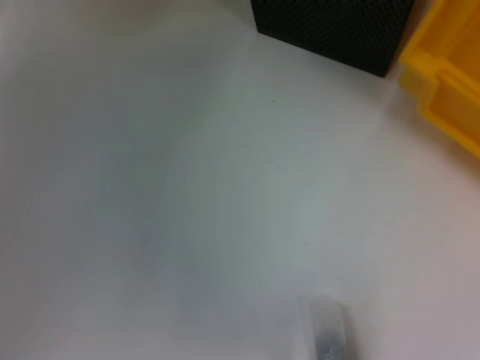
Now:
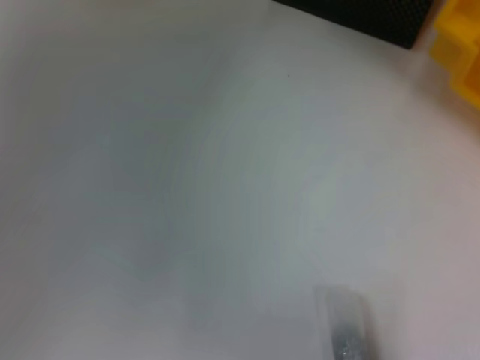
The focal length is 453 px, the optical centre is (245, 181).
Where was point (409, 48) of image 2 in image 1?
[383, 76]
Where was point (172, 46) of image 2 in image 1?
[166, 73]
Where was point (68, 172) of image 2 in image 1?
[68, 191]
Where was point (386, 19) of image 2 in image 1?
[361, 51]
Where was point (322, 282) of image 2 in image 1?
[306, 292]
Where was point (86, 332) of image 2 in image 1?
[84, 342]
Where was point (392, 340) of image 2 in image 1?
[371, 345]
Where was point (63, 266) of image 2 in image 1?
[62, 280]
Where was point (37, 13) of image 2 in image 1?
[39, 43]
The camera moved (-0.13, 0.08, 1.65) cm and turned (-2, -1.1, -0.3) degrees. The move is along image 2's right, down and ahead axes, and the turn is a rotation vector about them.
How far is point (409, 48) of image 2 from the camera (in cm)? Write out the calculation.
Match in image 1: (383, 76)
Lens distortion: small
Corrected for the turn = (383, 76) rotated by (2, 1.1, 0.3) degrees = (394, 59)
Shift in x = 394 − 409 = -15 px
Pixels from centre = 394 − 245 = 149 px
Depth = (focal length × move right − pixels from centre × move ahead) / shift = (453 × (-0.13) − 149 × 1.65) / (-15) = (-58.89 − 245.85) / (-15) = -304.74 / (-15) = 20.3 cm
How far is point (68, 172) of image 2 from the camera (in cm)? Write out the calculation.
Match in image 1: (68, 191)
Lens distortion: small
Corrected for the turn = (68, 191) rotated by (2, 1.1, 0.3) degrees = (78, 174)
Shift in x = 78 − 68 = 10 px
Pixels from centre = 78 − 245 = -167 px
Depth = (focal length × move right − pixels from centre × move ahead) / shift = (453 × (-0.13) − (-167) × 1.65) / 10 = (-58.89 − (-275.55)) / 10 = 216.66 / 10 = 21.7 cm
